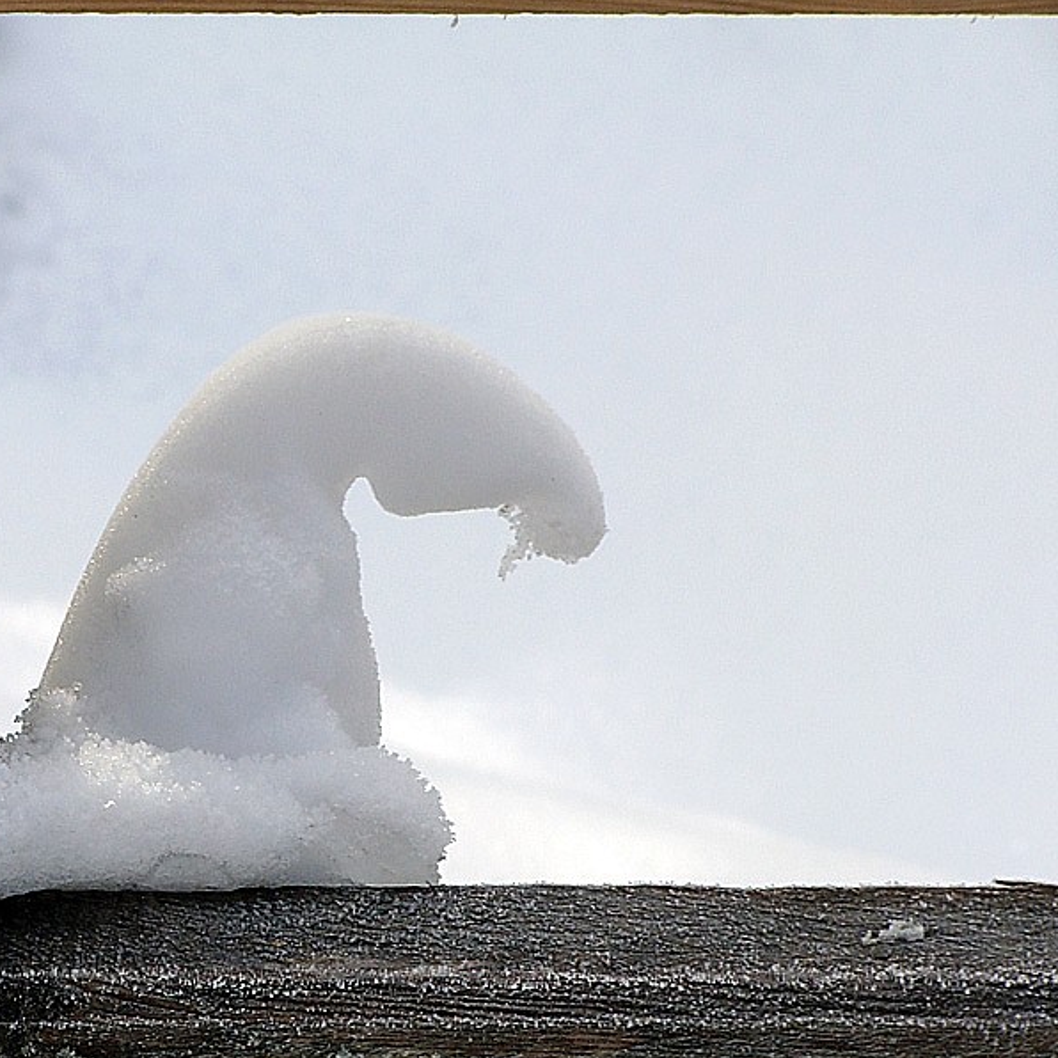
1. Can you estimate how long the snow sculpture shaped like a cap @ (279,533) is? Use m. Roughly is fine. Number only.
0.11
